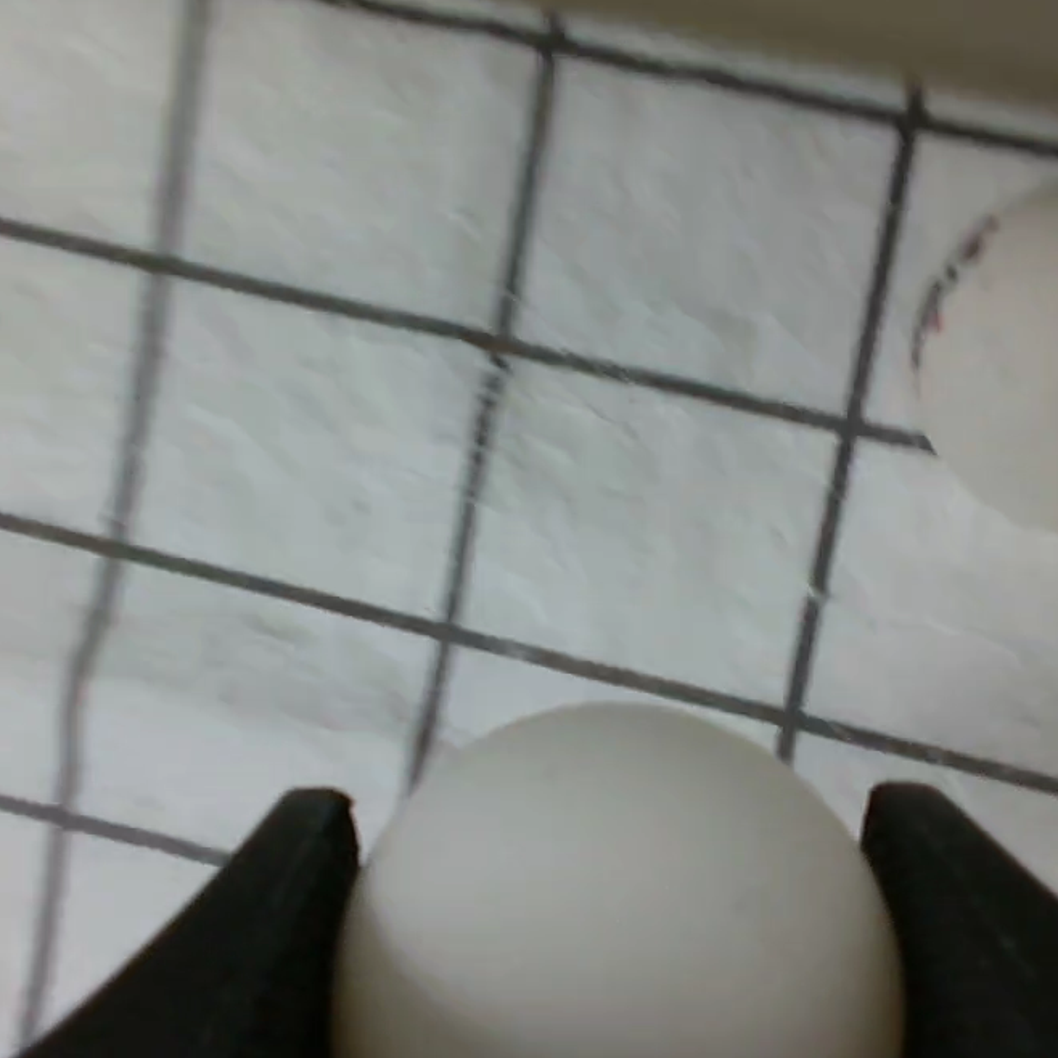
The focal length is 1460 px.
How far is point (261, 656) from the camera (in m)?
0.20
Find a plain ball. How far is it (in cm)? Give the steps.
Pixel: (623, 917)
Endpoints: (356, 889), (877, 889)
Size in pixels = 877 - 356 = 521 px
True size: about 3.6 cm
Depth = focal length * true size / size in pixels = 1460 * 3.6 / 521 = 10.1 cm
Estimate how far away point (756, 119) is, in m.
0.19
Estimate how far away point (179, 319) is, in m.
0.20
